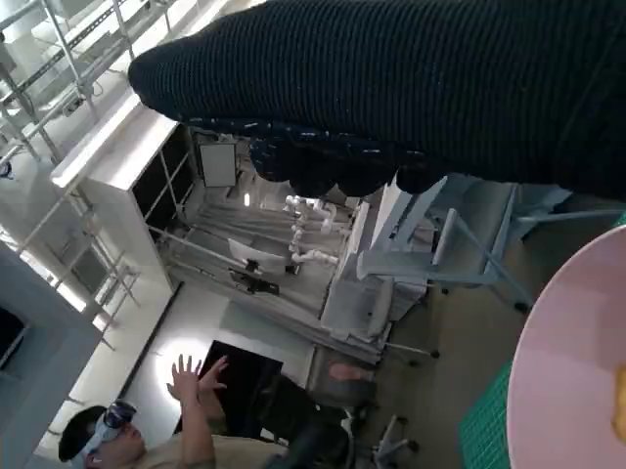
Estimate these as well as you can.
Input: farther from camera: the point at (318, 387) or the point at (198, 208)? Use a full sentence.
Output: In terms of distance to the camera, between the point at (318, 387) and the point at (198, 208) the larger belongs to the point at (198, 208).
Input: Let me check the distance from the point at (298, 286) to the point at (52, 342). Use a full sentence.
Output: The real-world distance between the point at (298, 286) and the point at (52, 342) is approximately 241 cm.
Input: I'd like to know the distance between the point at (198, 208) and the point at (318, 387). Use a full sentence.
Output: The vector from the point at (198, 208) to the point at (318, 387) has a length of 271 cm.
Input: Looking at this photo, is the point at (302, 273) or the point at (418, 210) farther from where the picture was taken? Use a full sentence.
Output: In terms of distance to the camera, between the point at (302, 273) and the point at (418, 210) the larger belongs to the point at (302, 273).
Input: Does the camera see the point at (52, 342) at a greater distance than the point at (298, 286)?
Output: no
